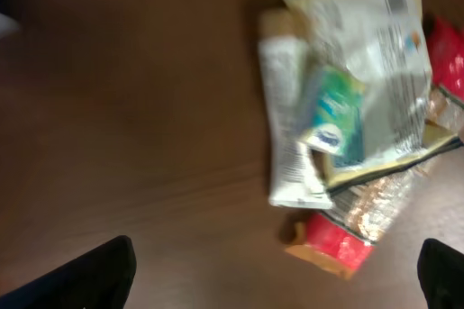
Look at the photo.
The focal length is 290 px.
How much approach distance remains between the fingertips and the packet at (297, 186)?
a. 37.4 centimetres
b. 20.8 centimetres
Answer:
b. 20.8 centimetres
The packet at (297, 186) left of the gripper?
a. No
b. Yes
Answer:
a. No
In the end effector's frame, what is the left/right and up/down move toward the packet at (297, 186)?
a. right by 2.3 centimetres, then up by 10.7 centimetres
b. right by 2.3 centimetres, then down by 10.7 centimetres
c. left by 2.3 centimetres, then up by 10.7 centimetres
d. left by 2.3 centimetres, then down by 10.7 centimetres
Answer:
b. right by 2.3 centimetres, then down by 10.7 centimetres
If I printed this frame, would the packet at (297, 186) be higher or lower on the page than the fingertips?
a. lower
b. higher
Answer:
b. higher
